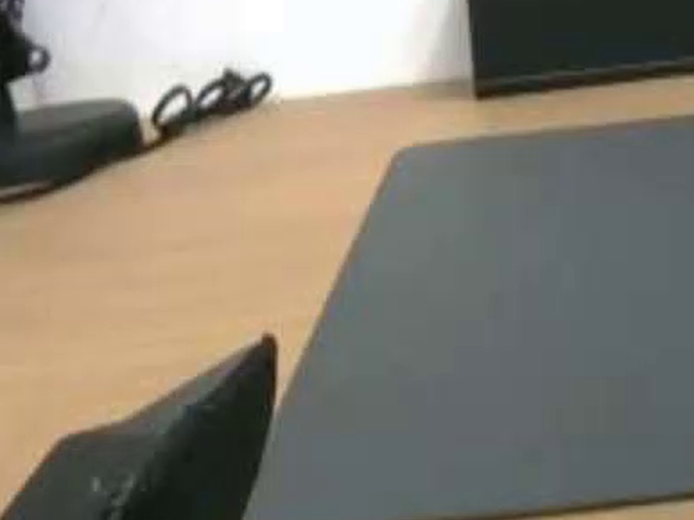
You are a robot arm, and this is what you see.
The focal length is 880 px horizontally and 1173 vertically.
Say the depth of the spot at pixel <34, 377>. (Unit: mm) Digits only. 374
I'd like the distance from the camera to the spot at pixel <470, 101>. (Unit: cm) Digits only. 73.6
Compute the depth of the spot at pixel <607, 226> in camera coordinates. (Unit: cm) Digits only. 40.2
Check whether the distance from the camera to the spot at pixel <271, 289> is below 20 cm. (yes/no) No.
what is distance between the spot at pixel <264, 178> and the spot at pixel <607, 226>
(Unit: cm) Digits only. 27.4
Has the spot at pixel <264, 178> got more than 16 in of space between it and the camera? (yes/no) Yes.
